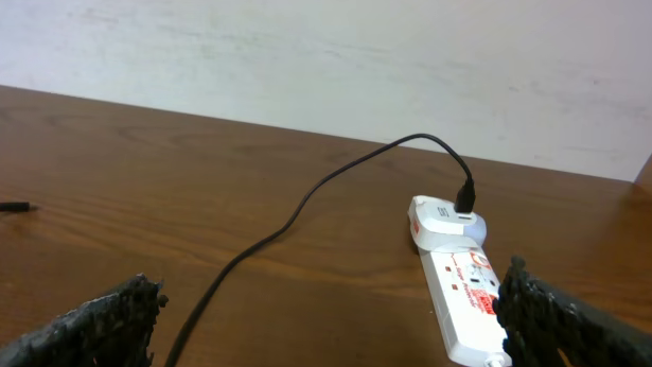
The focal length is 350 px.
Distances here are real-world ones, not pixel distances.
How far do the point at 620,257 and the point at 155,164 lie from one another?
591 millimetres

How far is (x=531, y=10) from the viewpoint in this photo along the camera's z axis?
50.7 centimetres

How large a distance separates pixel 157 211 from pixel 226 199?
7.6cm

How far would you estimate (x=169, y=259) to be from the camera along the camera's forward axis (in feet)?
1.046

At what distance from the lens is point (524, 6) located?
19.93 inches

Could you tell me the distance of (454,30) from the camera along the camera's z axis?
1.729ft

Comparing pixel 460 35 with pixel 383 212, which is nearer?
pixel 383 212

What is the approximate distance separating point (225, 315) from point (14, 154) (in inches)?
15.33

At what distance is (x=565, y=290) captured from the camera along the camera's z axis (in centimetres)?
35.3

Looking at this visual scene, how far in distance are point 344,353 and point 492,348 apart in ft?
0.362

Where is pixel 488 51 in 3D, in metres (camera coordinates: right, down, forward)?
(0.255, -0.207, 0.540)

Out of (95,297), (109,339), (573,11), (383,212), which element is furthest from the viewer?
(573,11)

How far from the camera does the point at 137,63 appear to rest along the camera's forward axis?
0.572 meters

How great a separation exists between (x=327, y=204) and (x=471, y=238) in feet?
0.559

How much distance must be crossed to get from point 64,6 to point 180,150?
1.022 feet

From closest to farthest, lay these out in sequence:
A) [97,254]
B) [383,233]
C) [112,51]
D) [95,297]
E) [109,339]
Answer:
[109,339] → [95,297] → [97,254] → [383,233] → [112,51]

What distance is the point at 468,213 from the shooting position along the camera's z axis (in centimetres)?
34.9

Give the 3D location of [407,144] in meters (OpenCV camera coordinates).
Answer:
(0.147, -0.070, 0.622)

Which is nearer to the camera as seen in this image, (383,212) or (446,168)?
(383,212)

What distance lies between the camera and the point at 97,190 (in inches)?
15.54

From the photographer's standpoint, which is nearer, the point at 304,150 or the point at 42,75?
the point at 304,150

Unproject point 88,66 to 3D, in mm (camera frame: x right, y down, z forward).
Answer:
(-410, -202, 579)

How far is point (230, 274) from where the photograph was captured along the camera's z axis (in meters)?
0.315
